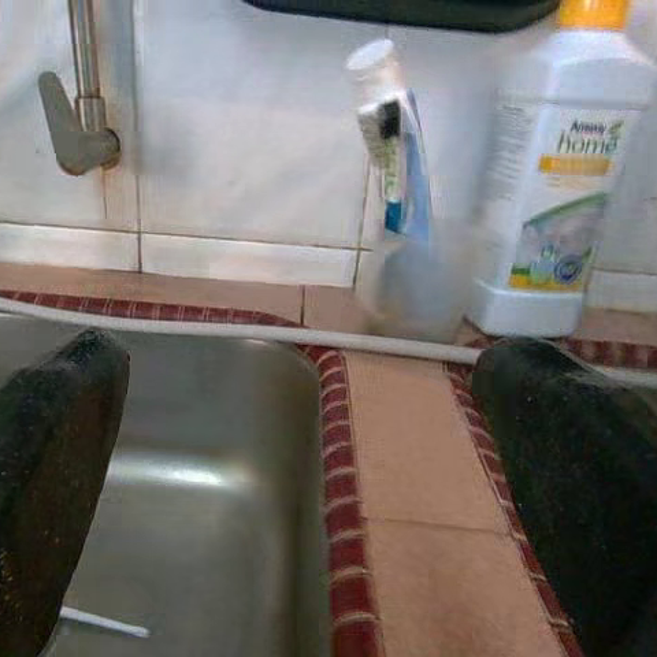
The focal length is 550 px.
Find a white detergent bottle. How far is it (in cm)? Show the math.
Location: (574, 96)
Opposite edges: (491, 146), (612, 184)
Apparent size = sqrt((612 - 491)**2 + (184 - 146)**2) = 127 px
Physical size ~ 8.3 cm
Depth = focal length * physical size / apparent size = 550 * 8.3 / 127 = 35.9 cm
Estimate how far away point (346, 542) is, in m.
0.233
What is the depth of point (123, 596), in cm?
38.4
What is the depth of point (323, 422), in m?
0.319
